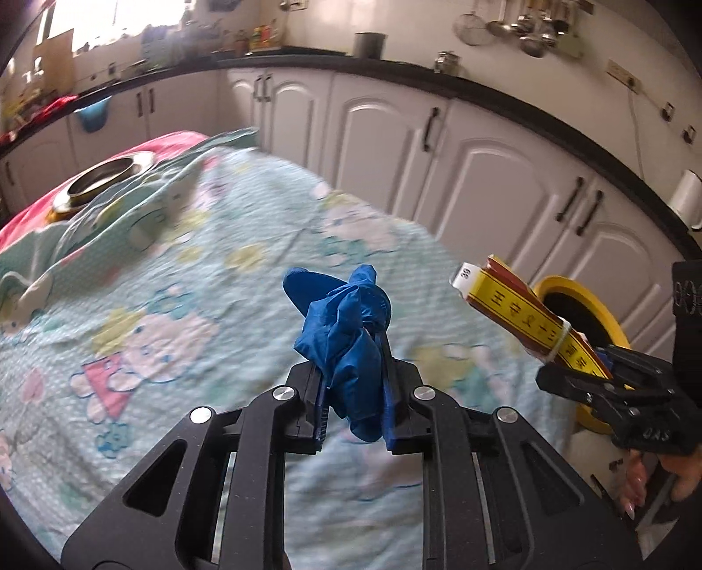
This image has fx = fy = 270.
camera-to-pixel (229, 87) distance	39.5 inches
measured depth of pixel (261, 163)	12.9 inches
far object pixel (530, 417) vs pixel (469, 148)	pixel (469, 148)
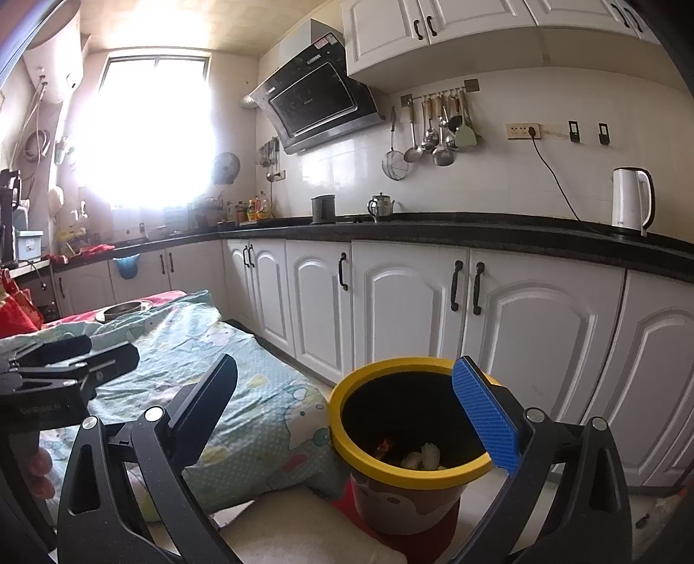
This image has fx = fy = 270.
camera-to-pixel (401, 316) distance	30.3 inches
measured depth of pixel (169, 192)	70.6 inches
far object pixel (222, 483) vs pixel (257, 185)	pixel (257, 185)
